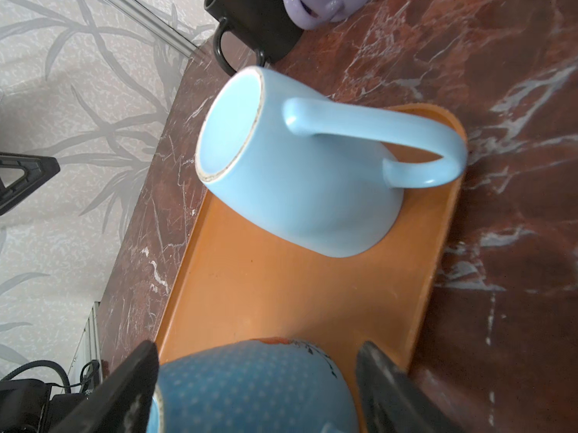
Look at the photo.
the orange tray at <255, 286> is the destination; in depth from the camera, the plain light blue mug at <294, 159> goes farther
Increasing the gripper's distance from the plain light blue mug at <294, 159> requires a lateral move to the left.
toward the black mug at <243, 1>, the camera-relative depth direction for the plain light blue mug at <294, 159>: farther
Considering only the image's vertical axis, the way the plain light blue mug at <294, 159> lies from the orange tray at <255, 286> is up.
